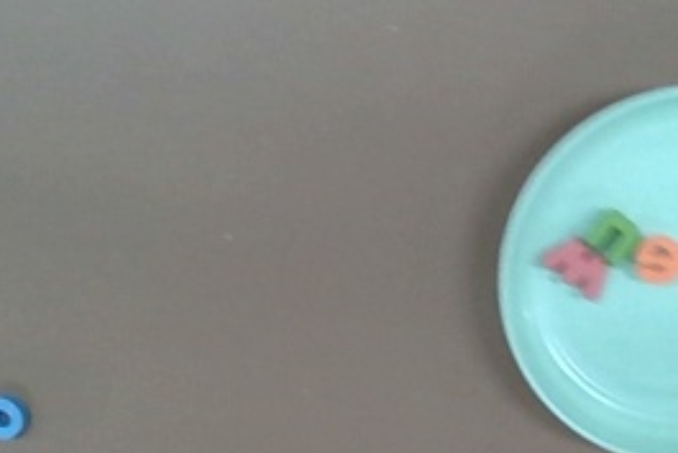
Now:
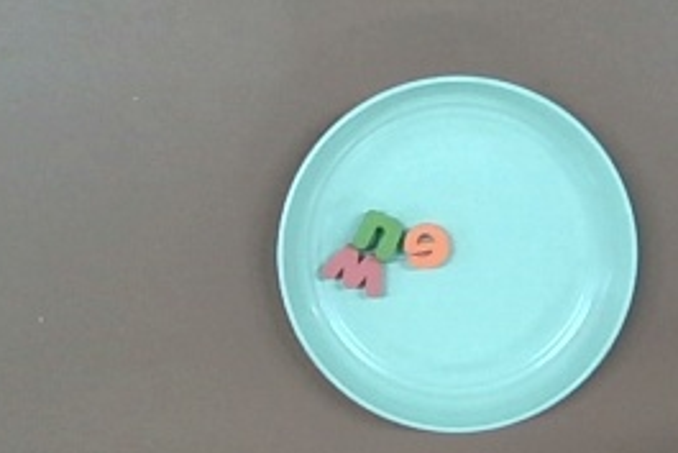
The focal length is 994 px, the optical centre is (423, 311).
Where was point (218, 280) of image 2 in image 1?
[428, 241]
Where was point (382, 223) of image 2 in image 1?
[619, 225]
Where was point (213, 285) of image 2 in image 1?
[421, 245]
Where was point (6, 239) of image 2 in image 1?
[215, 143]
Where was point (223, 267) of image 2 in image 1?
[437, 229]
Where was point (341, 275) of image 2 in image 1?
[560, 267]
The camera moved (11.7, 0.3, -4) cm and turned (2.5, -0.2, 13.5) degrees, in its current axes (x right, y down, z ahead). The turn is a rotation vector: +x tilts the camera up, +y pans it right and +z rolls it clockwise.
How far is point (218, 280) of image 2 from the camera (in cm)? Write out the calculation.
Same point in image 1: (428, 241)
Lens distortion: small
With the camera's turn undone = (428, 241) rotated by (-2.5, 0.2, -13.5) degrees = (420, 284)
Disparity in x = 420 − 218 = 202 px
Pixels from centre = 420 − 423 = -3 px
Depth = (focal length × move right − pixels from centre × move ahead) ÷ disparity = (994 × 11.7 − (-3) × (-4)) ÷ 202 = (11629.8 − 12) ÷ 202 = 11617.8 ÷ 202 = 57.5 cm
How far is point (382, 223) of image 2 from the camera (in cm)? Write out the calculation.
Same point in image 1: (619, 225)
Lens distortion: small
With the camera's turn undone = (619, 225) rotated by (-2.5, 0.2, -13.5) degrees = (601, 225)
Disparity in x = 601 − 382 = 219 px
Pixels from centre = 601 − 423 = 178 px
Depth = (focal length × move right − pixels from centre × move ahead) ÷ disparity = (994 × 11.7 − 178 × (-4)) ÷ 219 = (11629.8 − (-712)) ÷ 219 = 12341.8 ÷ 219 = 56.4 cm
